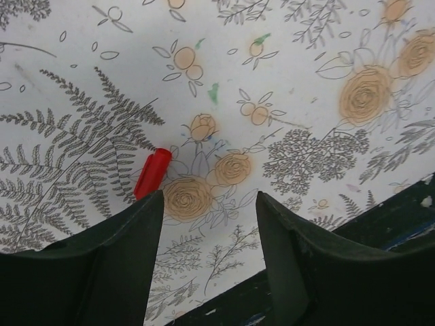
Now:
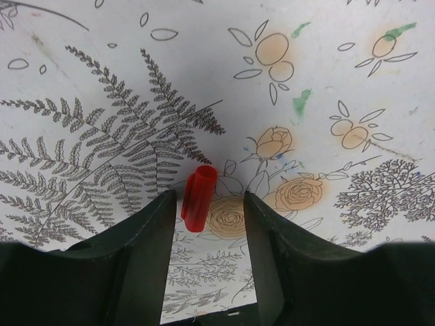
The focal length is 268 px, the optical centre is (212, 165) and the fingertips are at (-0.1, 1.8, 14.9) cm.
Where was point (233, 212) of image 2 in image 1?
[185, 194]
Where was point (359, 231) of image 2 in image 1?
[290, 197]
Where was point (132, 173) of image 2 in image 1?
[97, 168]
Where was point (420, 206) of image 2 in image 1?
[327, 166]
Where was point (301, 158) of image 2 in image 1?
[226, 137]
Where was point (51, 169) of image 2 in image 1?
[29, 173]
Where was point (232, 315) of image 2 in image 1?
[209, 314]
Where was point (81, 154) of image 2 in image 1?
[54, 156]
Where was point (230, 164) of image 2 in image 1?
[174, 149]
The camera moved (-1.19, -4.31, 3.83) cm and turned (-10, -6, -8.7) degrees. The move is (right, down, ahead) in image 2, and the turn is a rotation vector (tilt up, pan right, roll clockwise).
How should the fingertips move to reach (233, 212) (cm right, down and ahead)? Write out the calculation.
In image 1: (185, 194)
Lens distortion: small
Without the rotation = (185, 194) rotated by (10, 6, 8.7) degrees = (213, 145)
Parallax in y = 145 - 212 = -67 px
Pixels from centre = 145 - 165 = -20 px
Depth = (focal length * move down - pixels from centre * move ahead) / parallax = (268 * (-4.31) - (-20) * 3.83) / (-67) = (-1155.08 - (-76.6)) / (-67) = -1078.48 / (-67) = 16.1 cm
Right of the camera = (x - centre x) * depth / focal length = (233 - 212) * 16.1 / 268 = 1.3 cm
Down from the camera = (y - centre y) * depth / focal length = (212 - 165) * 16.1 / 268 = 2.8 cm
From the fingertips = (right, down, depth) - fingertips = (1.3, 2.8, 16.1) - (-0.1, 1.8, 14.9) = (1.4, 1.0, 1.2) cm
Between the fingers? maybe
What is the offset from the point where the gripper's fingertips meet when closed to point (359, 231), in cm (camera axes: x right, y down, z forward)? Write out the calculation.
In image 1: (290, 197)
Lens distortion: small
Without the rotation = (290, 197) rotated by (10, 6, 8.7) degrees = (318, 164)
Parallax in y = 164 - 231 = -67 px
Pixels from centre = 164 - 165 = -1 px
Depth = (focal length * move down - pixels from centre * move ahead) / parallax = (268 * (-4.31) - (-1) * 3.83) / (-67) = (-1155.08 - (-3.83)) / (-67) = -1151.25 / (-67) = 17.2 cm
Right of the camera ≈ 9.6 cm
Down from the camera ≈ 4.3 cm
From the fingertips = (right, down, depth) - fingertips = (9.6, 4.3, 17.2) - (-0.1, 1.8, 14.9) = (9.7, 2.5, 2.3) cm
Between the fingers? no
